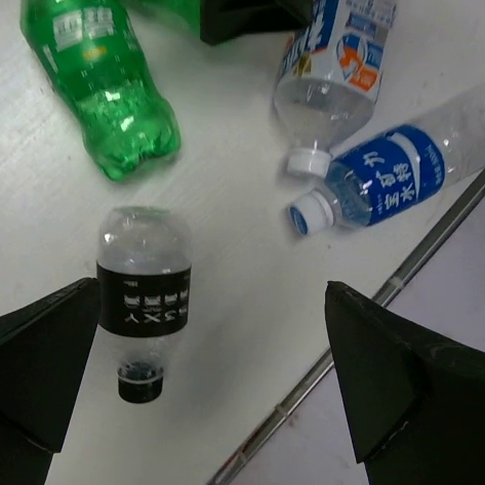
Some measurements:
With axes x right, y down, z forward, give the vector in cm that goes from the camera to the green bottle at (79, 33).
[-8.1, -11.7, 22.2]
